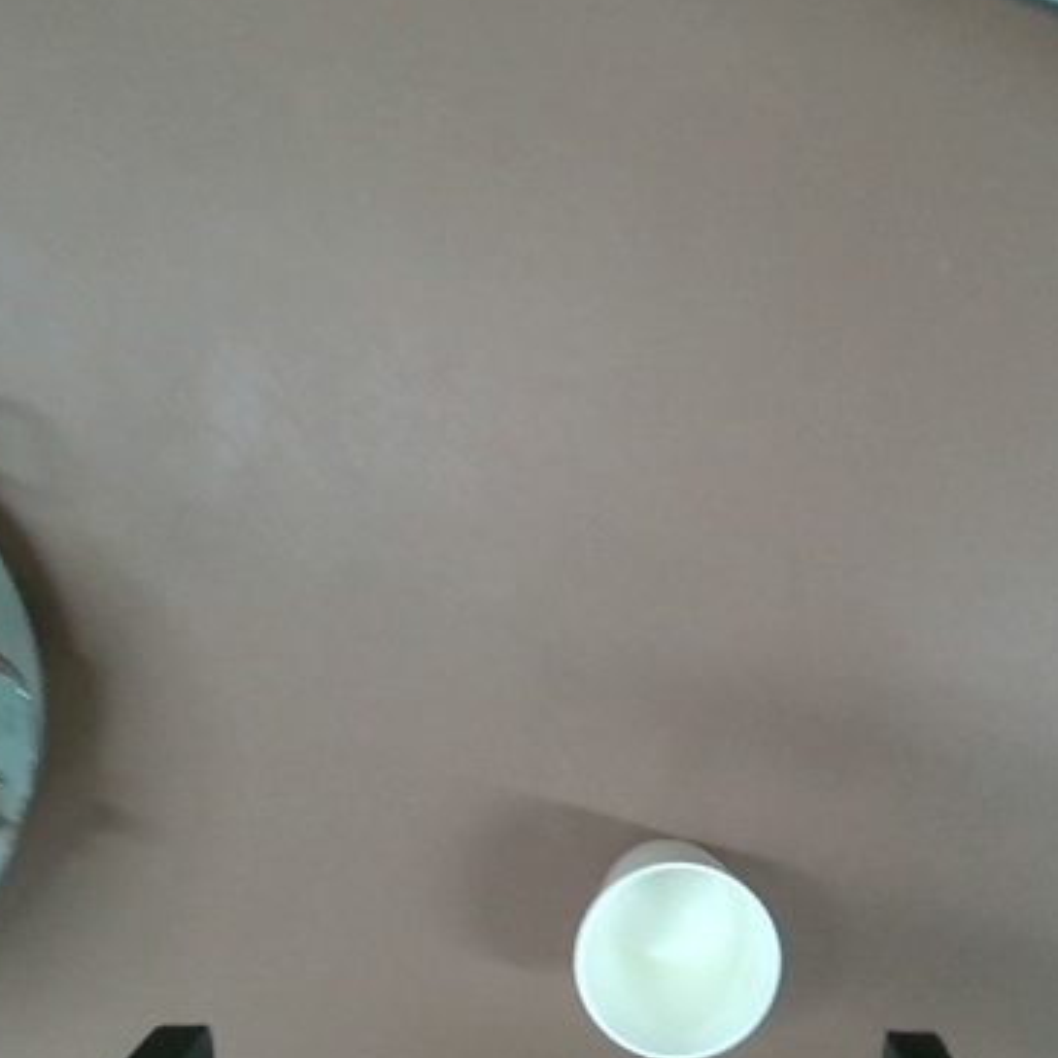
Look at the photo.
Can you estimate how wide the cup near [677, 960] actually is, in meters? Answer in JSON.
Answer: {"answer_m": 0.077}
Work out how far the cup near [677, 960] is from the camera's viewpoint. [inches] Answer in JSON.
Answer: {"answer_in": 17.1}
